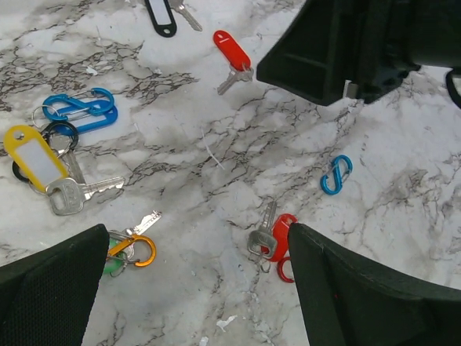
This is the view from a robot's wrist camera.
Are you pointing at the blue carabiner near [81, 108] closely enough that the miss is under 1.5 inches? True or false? False.
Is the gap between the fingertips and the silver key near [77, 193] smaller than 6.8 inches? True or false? True.
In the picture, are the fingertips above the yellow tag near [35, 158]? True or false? False.
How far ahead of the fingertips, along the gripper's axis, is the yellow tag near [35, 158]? I'd say 63 millimeters.
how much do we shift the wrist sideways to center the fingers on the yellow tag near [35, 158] 108 millimeters to the left to line up with the yellow tag near [35, 158].
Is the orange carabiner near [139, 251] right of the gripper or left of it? Left, that's it.
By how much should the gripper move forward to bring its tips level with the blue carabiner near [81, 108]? Still 113 millimeters.
